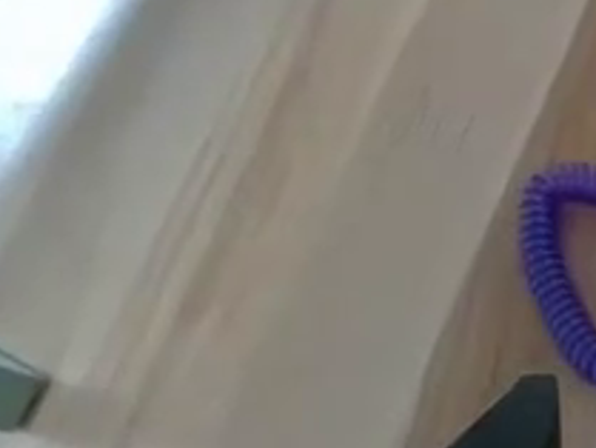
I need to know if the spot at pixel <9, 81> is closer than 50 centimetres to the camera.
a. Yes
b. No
a

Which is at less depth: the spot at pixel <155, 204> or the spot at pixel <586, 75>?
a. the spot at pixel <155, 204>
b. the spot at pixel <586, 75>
b

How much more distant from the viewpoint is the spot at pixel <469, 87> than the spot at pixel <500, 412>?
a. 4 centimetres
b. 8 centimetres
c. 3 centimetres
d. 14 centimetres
d

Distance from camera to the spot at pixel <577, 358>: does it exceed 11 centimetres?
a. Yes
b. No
a

